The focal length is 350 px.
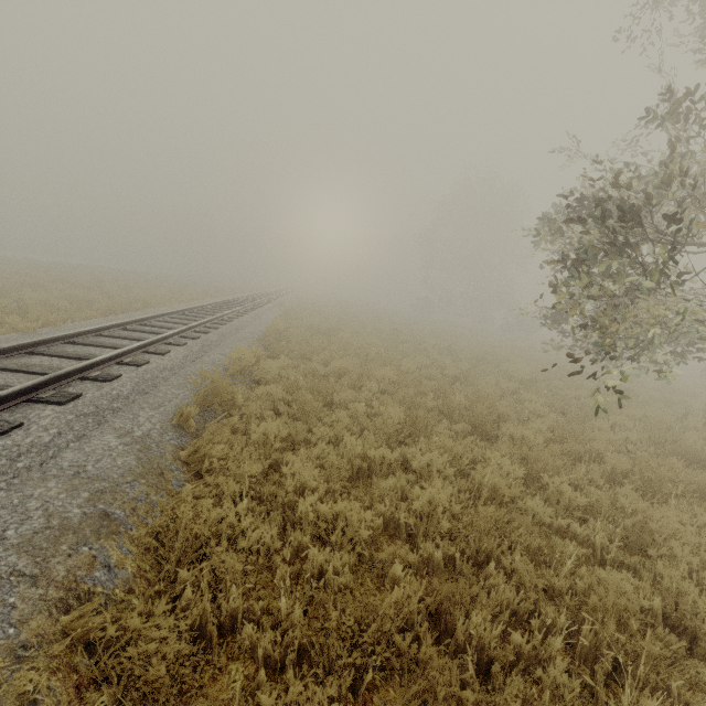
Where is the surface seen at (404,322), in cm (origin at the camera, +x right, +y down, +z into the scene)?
(420, -248, 2891)

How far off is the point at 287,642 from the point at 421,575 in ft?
5.46

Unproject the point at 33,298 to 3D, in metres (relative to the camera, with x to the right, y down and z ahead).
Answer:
(-12.69, -2.17, 14.03)

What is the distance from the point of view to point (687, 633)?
332 cm

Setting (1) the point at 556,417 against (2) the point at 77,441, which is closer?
(2) the point at 77,441

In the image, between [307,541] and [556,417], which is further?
[556,417]

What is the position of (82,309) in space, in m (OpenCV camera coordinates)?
(-9.64, -1.55, 12.56)

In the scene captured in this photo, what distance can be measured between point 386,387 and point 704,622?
6.80m

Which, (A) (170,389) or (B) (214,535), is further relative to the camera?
(A) (170,389)

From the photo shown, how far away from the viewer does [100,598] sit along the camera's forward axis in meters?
2.43

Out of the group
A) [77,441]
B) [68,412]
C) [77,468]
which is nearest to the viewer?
[77,468]

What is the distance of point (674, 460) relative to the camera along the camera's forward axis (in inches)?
270

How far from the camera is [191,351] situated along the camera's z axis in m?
8.83

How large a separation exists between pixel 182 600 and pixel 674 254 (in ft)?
27.5

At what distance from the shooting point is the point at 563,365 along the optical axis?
17828mm

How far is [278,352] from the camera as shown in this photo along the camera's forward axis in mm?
11664

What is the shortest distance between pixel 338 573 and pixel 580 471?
471 centimetres

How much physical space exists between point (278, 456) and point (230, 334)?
779 centimetres

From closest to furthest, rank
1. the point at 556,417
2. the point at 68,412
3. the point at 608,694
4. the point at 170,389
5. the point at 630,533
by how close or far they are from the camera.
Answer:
the point at 608,694
the point at 68,412
the point at 630,533
the point at 170,389
the point at 556,417

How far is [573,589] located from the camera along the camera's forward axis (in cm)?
369

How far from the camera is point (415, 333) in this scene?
22641mm

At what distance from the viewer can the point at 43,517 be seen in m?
3.01
